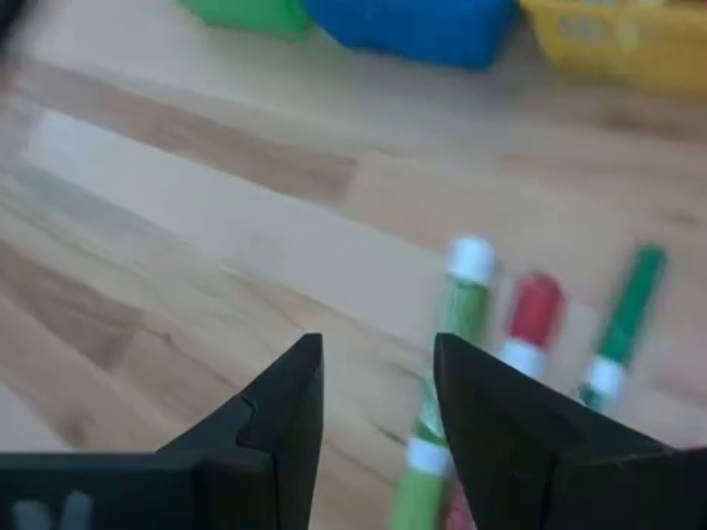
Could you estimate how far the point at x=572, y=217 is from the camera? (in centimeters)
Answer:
20.4 centimeters.
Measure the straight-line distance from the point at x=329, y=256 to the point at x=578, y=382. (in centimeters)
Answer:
12.0 centimeters.
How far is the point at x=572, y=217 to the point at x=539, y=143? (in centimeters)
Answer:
3.8 centimeters.
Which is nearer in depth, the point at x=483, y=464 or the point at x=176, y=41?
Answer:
The point at x=483, y=464.
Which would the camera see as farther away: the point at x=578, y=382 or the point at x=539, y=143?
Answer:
The point at x=539, y=143.
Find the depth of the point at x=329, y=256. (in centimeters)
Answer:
23.6 centimeters.
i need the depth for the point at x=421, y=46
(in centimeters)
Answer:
23.8 centimeters.
